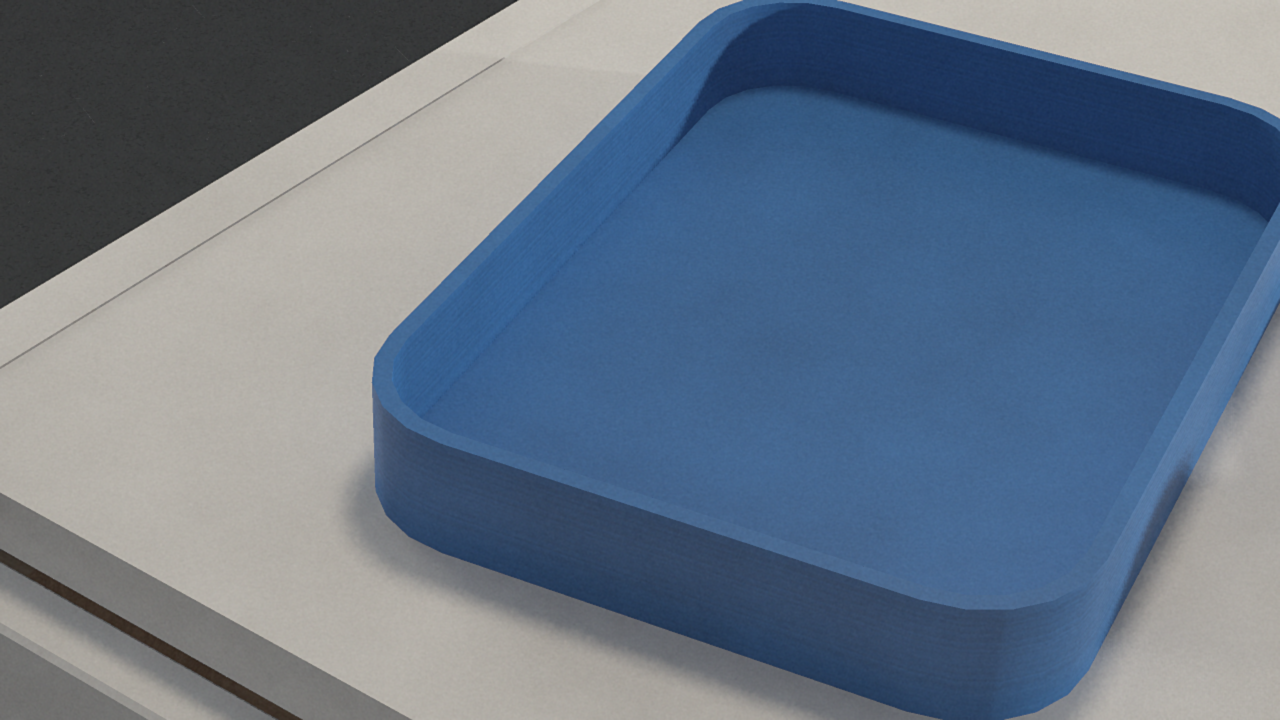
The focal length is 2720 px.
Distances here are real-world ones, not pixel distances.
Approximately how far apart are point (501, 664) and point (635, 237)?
0.11 meters

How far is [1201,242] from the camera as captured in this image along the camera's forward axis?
49.3cm

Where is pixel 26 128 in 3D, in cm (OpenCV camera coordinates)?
(-62.6, -23.6, 277.1)

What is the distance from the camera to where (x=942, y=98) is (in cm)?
52.4

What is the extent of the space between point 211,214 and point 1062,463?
0.535ft

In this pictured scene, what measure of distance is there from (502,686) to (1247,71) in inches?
9.33

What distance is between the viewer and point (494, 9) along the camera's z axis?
118.39 inches

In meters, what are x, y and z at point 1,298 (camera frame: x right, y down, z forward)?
(-0.593, -0.057, 2.523)

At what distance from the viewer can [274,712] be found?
0.52m

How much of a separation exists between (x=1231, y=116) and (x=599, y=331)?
126mm

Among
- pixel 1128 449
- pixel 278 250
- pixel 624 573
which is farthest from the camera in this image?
pixel 278 250

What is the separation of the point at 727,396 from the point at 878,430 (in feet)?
0.09

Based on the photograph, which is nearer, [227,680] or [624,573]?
[624,573]

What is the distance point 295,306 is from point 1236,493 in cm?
16.3

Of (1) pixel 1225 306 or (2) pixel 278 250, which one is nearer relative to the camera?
(1) pixel 1225 306

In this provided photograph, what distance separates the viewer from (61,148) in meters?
2.74

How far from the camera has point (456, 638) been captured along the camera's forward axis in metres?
0.40

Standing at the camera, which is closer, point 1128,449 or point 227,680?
point 1128,449

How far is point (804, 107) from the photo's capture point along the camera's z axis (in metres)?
0.53

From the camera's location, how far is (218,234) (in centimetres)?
49.1

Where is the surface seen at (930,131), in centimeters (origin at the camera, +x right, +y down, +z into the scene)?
(5.6, -4.4, 52.2)

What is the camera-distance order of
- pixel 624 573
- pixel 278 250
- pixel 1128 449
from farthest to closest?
pixel 278 250
pixel 1128 449
pixel 624 573

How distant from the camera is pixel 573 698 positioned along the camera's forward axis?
1.294 feet
